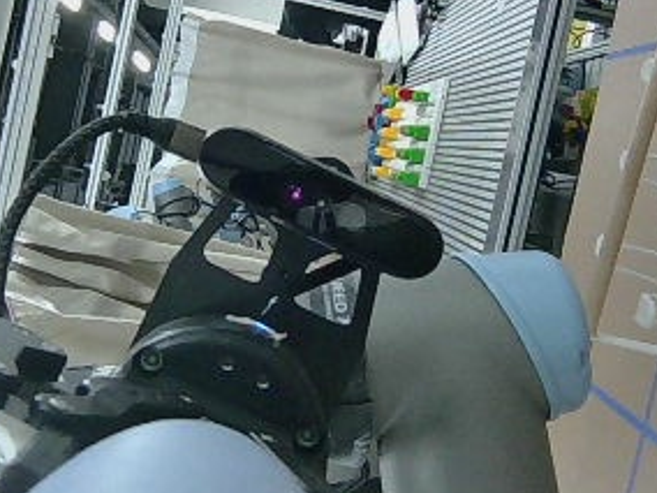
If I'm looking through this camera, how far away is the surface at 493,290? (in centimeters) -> 48.2cm
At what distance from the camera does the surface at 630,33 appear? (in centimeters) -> 134.5cm
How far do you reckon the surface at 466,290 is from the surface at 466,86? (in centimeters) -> 216.1cm
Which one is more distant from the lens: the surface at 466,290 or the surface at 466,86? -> The surface at 466,86
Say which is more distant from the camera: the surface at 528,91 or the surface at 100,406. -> The surface at 528,91
